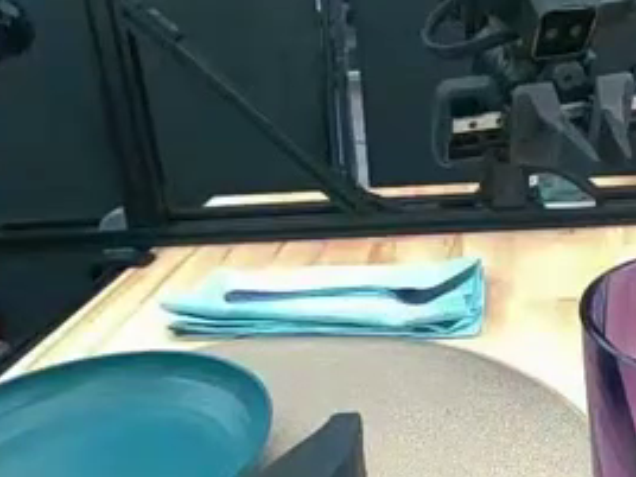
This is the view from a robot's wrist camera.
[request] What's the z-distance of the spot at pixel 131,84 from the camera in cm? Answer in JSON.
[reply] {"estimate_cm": 77.0}
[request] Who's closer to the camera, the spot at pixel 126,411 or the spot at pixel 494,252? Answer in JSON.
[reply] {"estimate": "spot at pixel 126,411"}
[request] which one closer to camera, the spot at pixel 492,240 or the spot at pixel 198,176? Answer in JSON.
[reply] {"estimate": "spot at pixel 492,240"}
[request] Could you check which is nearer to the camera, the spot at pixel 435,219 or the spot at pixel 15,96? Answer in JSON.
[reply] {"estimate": "spot at pixel 435,219"}
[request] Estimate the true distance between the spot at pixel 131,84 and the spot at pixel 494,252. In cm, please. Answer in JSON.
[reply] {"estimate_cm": 37.5}
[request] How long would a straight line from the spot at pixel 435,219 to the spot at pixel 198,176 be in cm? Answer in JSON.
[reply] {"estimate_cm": 83.9}
